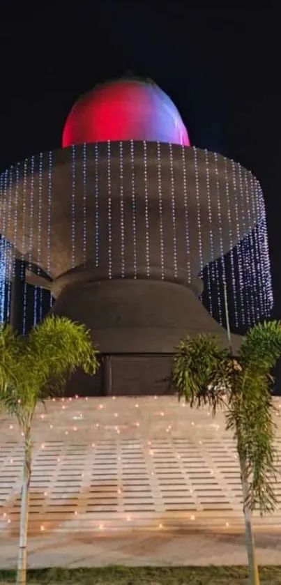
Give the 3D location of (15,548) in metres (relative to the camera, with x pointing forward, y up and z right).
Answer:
(8.47, -3.79, -1.85)

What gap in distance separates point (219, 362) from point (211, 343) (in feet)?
0.96

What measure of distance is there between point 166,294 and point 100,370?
390 centimetres

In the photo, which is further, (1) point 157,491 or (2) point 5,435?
(2) point 5,435

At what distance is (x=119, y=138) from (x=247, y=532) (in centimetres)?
1767

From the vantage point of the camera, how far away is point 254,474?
6363 mm

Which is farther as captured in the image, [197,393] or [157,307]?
[157,307]

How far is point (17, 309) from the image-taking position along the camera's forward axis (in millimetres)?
30781

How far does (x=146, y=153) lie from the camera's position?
1928cm

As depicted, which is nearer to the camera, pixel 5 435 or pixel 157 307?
pixel 5 435

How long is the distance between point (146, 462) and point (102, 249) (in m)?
10.3

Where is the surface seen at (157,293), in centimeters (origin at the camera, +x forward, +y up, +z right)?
(2084, -3, 61)

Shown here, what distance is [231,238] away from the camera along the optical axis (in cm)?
2267

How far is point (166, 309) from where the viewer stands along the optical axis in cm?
2045

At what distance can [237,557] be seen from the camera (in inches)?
298

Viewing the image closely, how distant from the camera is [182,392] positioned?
6.93 meters

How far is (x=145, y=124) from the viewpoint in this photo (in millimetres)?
21688

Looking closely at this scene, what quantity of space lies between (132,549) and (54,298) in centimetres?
1681

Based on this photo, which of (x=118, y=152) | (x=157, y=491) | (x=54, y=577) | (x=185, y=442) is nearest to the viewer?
(x=54, y=577)

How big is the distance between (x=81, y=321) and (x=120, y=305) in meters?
1.52

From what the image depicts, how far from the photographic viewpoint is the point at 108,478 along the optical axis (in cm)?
1127

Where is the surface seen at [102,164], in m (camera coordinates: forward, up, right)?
(19.42, 4.35, -1.30)

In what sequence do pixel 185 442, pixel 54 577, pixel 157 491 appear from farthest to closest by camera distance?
pixel 185 442, pixel 157 491, pixel 54 577
